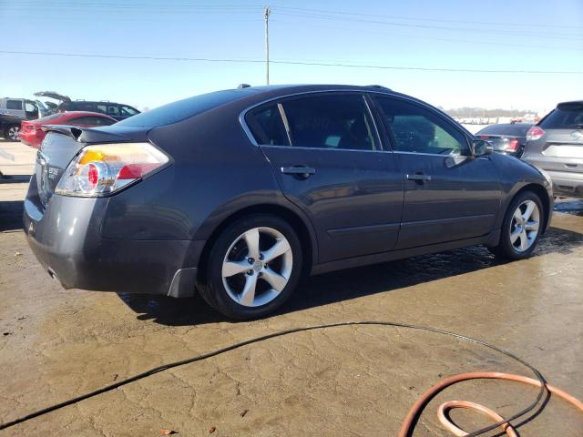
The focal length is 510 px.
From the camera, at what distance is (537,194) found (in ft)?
16.8

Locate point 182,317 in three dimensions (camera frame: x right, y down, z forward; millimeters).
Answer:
(-738, 670, 3447)

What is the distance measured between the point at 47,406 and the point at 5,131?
23.7 meters

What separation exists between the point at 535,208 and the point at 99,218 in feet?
13.6

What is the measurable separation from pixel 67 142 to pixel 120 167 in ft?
1.75

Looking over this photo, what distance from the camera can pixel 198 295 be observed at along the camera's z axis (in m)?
3.88

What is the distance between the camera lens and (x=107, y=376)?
2631mm

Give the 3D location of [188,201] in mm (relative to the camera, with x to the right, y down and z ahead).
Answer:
(-609, -99, 2996)

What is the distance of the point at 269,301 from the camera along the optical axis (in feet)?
11.3

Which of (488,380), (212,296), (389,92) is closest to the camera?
(488,380)

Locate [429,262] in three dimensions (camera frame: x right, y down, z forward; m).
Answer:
(1.35, 0.43, 4.97)

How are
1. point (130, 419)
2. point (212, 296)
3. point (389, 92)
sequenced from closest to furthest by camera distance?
point (130, 419) < point (212, 296) < point (389, 92)

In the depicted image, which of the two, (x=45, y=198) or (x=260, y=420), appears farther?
(x=45, y=198)

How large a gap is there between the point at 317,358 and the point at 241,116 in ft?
5.28

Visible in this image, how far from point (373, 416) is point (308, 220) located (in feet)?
4.81

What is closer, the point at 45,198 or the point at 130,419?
the point at 130,419

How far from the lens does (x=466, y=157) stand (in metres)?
4.46

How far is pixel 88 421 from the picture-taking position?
2244 mm

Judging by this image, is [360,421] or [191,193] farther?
[191,193]

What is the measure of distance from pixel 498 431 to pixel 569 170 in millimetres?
5560

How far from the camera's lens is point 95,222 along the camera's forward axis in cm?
282

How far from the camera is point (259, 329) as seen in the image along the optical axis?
3275 millimetres

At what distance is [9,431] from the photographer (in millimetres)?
2172
